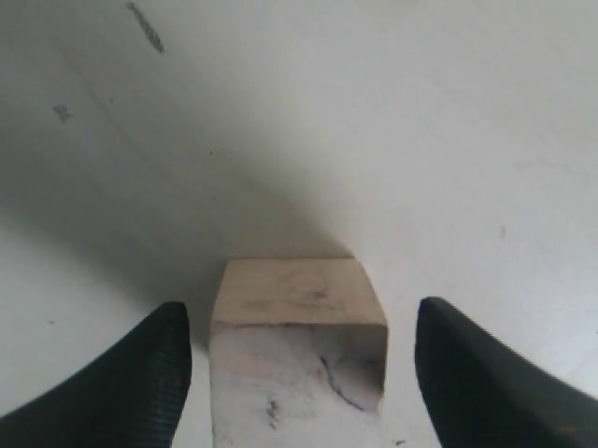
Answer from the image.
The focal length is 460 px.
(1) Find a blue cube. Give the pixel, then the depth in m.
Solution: There isn't a blue cube in this view.
